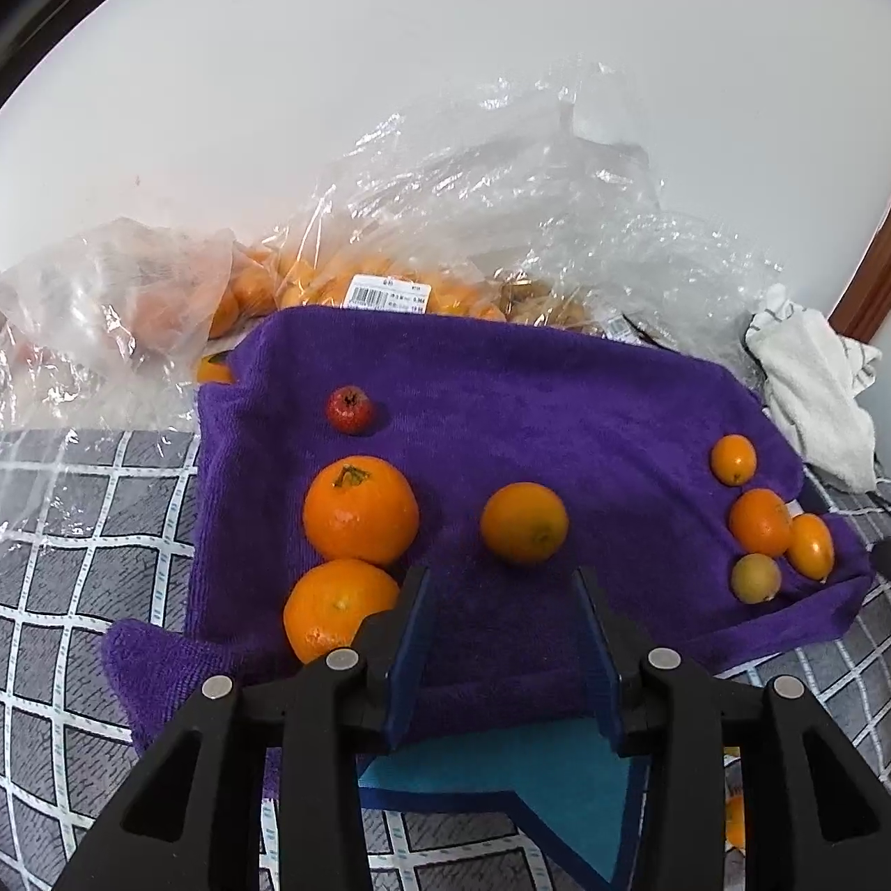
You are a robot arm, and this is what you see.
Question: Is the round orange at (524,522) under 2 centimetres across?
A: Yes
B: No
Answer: B

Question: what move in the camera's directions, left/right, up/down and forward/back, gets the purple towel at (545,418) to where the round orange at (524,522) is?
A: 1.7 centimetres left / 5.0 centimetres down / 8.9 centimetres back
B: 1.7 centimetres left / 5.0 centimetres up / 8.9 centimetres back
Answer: A

